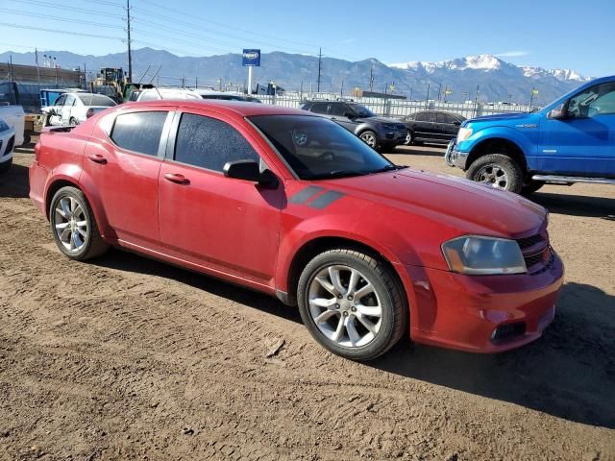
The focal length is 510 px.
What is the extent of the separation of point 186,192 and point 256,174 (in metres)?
0.70

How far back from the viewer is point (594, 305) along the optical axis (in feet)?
14.1

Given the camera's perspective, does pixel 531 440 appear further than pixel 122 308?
No

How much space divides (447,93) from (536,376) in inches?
1866

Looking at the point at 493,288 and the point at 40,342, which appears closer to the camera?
the point at 493,288

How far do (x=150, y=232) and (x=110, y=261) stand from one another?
106 cm

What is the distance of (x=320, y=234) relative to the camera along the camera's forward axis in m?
3.20

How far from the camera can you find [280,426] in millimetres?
2600

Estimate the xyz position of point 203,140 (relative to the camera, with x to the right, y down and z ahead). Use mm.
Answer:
(-806, -694, 3930)

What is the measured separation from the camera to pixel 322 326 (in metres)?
3.35

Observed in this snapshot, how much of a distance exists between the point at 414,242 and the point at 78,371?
2.12 meters

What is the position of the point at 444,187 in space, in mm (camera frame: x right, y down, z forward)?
(971, -303, 3605)

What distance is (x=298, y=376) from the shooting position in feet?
10.1

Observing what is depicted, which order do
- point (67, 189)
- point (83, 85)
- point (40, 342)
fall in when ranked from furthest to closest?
point (83, 85) → point (67, 189) → point (40, 342)

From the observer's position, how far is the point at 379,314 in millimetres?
3066

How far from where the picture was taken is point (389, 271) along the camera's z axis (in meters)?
3.03

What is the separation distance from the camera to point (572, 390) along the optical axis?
3059 mm

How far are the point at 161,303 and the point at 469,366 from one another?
2336 mm

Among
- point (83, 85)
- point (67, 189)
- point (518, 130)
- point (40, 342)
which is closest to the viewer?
point (40, 342)

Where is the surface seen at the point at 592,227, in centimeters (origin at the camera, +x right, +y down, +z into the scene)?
(404, -5, 721)

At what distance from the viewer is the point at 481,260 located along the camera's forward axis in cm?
289

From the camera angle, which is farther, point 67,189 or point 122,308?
point 67,189

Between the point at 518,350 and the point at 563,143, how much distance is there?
5.46 metres
